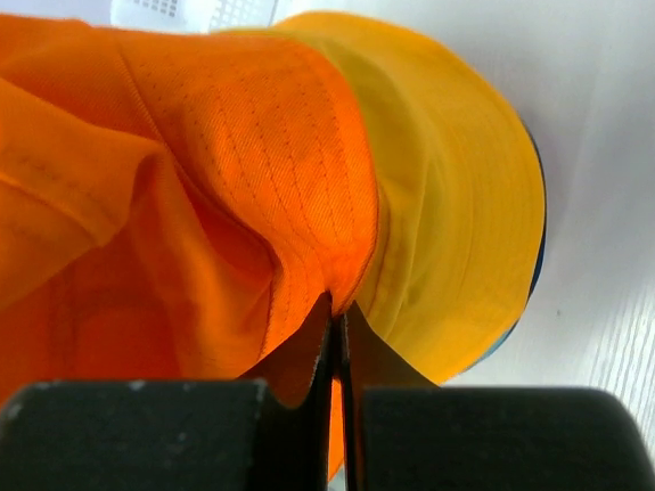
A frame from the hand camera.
In the real scene, the spot at (649,293) and the spot at (547,300) are separated by 66 mm, point to point.
Compared with the spot at (645,266), the spot at (547,300) is farther from the lens by 44 mm.
Of the spot at (555,256) and the spot at (399,371), the one in front from the camera's view is the spot at (399,371).
